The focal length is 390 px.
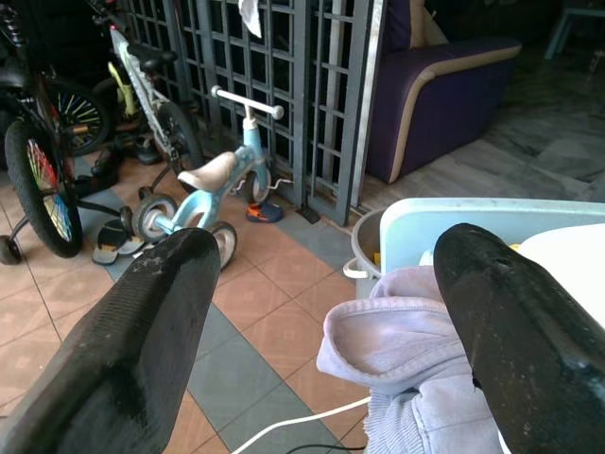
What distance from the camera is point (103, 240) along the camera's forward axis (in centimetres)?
119.9

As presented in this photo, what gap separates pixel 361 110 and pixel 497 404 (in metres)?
1.128

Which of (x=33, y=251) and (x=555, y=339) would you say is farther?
(x=33, y=251)

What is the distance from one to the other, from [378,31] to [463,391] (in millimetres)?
1057

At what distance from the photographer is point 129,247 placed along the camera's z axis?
119.3 centimetres

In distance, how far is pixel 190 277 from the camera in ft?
0.258

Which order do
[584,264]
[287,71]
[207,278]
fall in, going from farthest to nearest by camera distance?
[287,71] → [584,264] → [207,278]

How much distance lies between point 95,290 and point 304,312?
60.3 cm

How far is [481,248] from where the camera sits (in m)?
0.086

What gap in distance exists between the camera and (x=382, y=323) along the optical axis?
0.267 meters

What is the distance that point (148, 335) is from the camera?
6.1 centimetres

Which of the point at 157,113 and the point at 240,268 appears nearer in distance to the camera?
the point at 240,268

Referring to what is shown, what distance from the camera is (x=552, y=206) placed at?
1.331ft

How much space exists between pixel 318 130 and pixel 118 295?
120.0cm

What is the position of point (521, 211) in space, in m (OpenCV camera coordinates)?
(0.223, -0.017, 0.398)

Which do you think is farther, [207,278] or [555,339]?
[207,278]

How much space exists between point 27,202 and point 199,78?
813mm

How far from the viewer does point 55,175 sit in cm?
115.5

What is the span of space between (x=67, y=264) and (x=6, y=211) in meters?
0.425

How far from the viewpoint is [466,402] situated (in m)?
0.216

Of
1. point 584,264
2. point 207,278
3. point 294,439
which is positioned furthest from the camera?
point 294,439

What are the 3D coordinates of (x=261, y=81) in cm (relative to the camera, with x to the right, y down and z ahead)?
(-15.4, -50.3, 132.4)

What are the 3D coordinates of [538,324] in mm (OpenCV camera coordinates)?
(38, 16, 63)
